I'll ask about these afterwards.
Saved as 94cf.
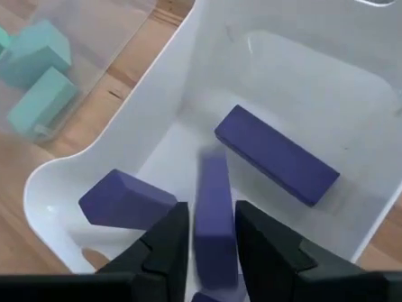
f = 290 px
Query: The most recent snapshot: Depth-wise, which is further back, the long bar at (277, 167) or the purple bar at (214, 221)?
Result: The long bar
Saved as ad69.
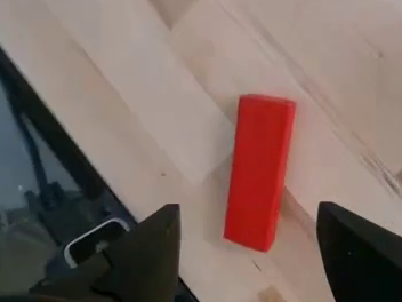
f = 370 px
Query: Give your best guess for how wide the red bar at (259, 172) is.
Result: Around 2.6 centimetres
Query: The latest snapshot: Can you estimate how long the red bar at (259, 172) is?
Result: Around 7.6 centimetres
